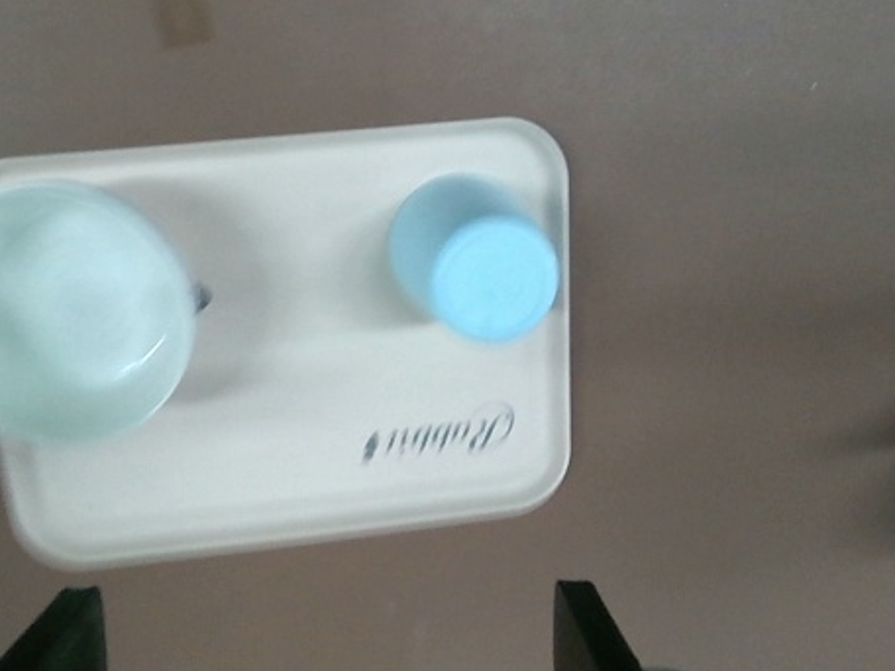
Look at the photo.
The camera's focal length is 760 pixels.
(1) In the end effector's frame, what displacement reaches the light blue cup near x=473, y=261? Use a full sentence.
Solution: Seen from the gripper's frame, the fingertips reach the light blue cup near x=473, y=261 by moving 1.9 in right, 2.7 in up and 6.1 in forward.
